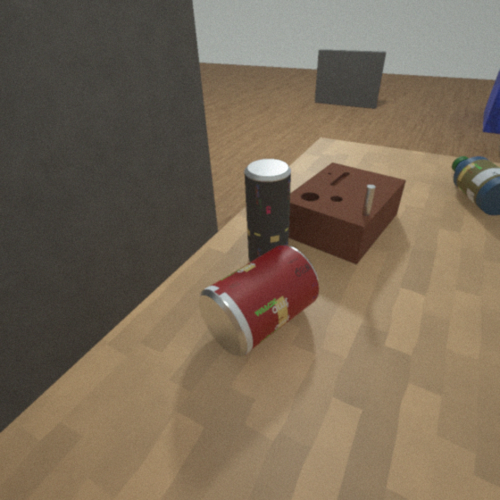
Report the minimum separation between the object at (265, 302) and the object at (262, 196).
20 mm
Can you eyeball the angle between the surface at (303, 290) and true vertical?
24°
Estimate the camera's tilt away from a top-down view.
53°
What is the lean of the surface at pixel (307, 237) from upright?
0°
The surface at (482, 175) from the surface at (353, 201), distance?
233 mm
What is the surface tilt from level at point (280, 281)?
34°
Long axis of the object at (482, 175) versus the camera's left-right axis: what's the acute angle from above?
90°
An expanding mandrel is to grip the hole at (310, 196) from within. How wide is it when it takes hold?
26 mm
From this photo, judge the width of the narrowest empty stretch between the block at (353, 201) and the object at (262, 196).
32 mm
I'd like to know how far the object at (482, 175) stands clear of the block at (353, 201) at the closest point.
116 mm
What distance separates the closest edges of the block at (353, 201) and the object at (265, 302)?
91 mm
